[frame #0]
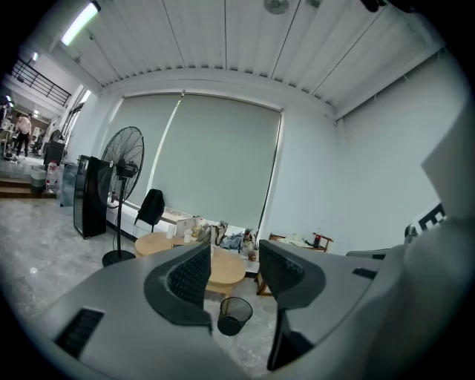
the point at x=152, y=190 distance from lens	1.3 metres
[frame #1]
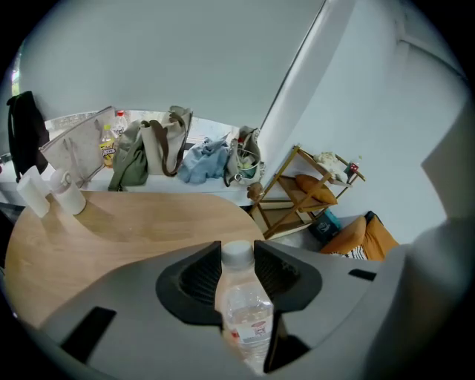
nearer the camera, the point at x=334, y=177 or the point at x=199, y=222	The point at x=199, y=222
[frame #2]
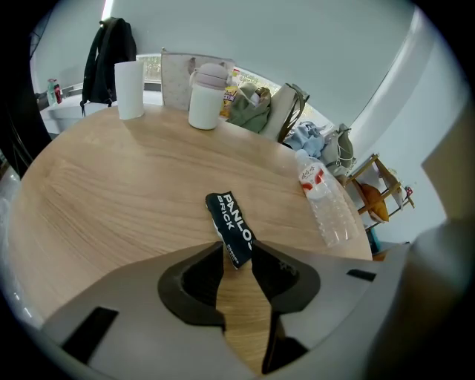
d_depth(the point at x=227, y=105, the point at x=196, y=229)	0.3 metres
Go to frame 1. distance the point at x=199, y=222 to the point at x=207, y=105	0.5 metres
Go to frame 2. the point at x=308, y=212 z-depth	0.2 metres
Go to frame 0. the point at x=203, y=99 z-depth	1.5 metres
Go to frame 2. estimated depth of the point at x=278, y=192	0.2 metres
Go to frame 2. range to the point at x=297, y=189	0.2 metres
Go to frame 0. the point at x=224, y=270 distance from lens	0.8 metres
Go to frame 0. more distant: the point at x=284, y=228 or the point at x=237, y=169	The point at x=237, y=169
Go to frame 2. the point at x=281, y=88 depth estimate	0.3 metres
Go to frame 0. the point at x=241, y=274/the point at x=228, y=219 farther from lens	The point at x=228, y=219
